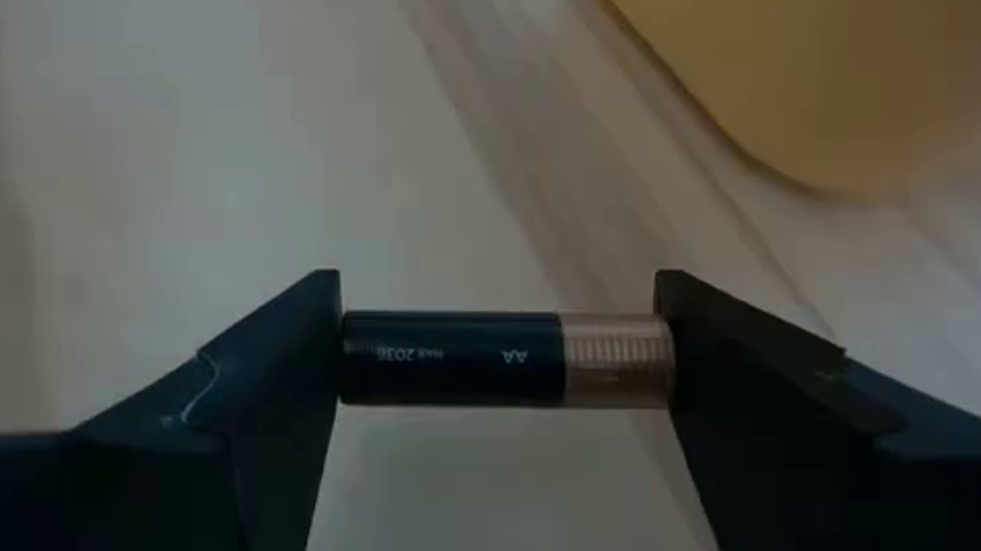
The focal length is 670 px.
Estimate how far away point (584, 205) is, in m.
0.160
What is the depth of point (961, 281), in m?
0.150
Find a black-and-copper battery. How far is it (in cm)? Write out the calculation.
Location: (533, 359)
Opposite edges: (343, 357), (672, 361)
Size in the image = √((672 − 343)² + (361 − 357)²) = 329 px
Actual size ≈ 4.5 cm
Depth = focal length × actual size ÷ size in the image = 670 × 4.5 ÷ 329 = 9.2 cm
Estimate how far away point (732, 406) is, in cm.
7.9
